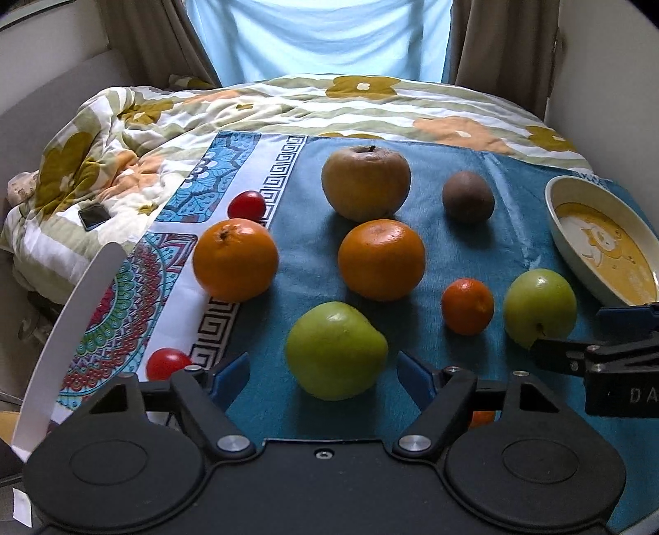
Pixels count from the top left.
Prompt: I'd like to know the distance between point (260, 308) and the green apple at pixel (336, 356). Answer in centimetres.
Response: roughly 8.5 centimetres

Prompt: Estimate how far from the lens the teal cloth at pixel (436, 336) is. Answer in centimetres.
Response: roughly 18.8 centimetres

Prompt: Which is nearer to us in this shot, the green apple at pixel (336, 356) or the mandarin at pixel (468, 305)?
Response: the green apple

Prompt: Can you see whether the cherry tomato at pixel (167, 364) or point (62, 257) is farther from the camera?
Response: point (62, 257)

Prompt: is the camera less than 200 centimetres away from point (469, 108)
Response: yes

